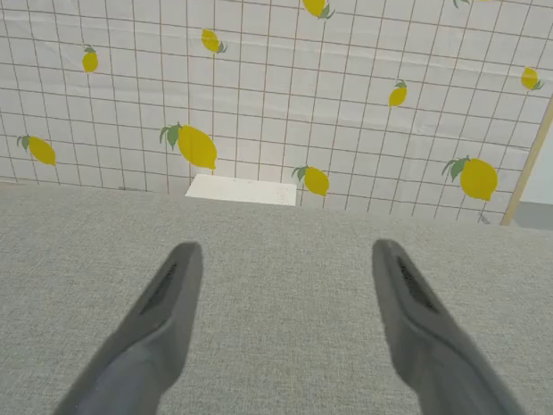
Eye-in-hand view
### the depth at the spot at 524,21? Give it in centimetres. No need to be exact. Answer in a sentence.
The spot at 524,21 lies at roughly 75 cm from the camera.

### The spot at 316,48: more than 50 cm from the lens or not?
Yep.

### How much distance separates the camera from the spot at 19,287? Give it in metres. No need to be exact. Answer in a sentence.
In camera coordinates, the spot at 19,287 has a depth of 0.28 m.

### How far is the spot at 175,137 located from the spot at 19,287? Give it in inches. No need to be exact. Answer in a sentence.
The segment joining the spot at 175,137 and the spot at 19,287 has a length of 25 in.

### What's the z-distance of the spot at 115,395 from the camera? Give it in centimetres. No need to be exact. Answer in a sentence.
The spot at 115,395 appears at a camera distance of 7 cm.

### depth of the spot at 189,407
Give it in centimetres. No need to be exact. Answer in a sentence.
From the lens, the spot at 189,407 is about 21 cm away.

